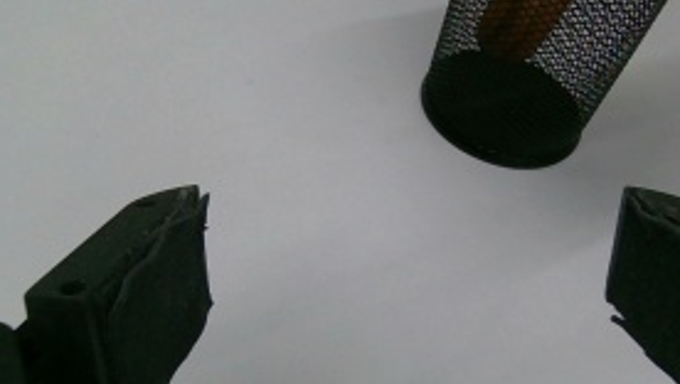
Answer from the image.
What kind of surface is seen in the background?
It is a plain, smooth white or pale grey surface.
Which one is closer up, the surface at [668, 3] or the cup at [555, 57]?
cup at [555, 57]
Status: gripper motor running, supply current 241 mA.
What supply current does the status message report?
The reported supply current is 241 mA.
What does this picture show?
A dark mesh holder with something brownish-orange inside is near a pale surface, with two black gripper fingers in the foreground.
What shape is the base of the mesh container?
Round
